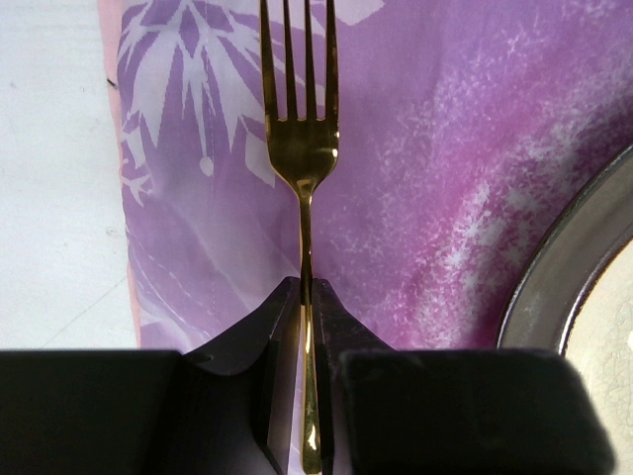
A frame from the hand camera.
(1) please estimate depth for the plate located at column 579, row 287
Measure in cm. A rough figure will do. Leave out the unit.
Solution: 12
(2) Say how far the fork located at column 302, row 148 is from the placemat located at column 425, row 178. Measure in cm. A rough figure will do. Leave out the unit.
Solution: 4
(3) which one closer to camera, the fork located at column 302, row 148 or the spot at pixel column 181, row 251?
Solution: fork located at column 302, row 148
(4) So is the placemat located at column 425, row 178 further from the camera than 30 cm, would you say?
Solution: Nope.
